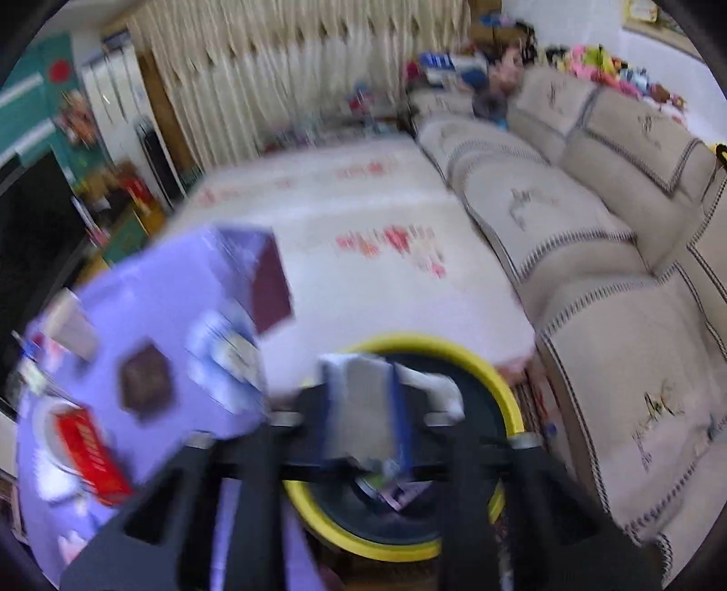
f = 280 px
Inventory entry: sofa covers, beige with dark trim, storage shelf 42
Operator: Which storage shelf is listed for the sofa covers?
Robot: Shelf 42
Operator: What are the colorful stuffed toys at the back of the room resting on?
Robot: They are resting along the top of the sofa's backrest.
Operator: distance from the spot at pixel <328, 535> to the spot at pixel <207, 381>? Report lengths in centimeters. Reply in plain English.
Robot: Straight-line distance, the spot at pixel <328, 535> to the spot at pixel <207, 381>: 18.1 cm.
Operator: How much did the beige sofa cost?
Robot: The photo doesn't show what the sofa cost, so I can't tell.
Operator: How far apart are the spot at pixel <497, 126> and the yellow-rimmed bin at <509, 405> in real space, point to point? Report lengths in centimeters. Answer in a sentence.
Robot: The spot at pixel <497, 126> and the yellow-rimmed bin at <509, 405> are 180.1 cm apart.
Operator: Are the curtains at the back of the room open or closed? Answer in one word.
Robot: Closed
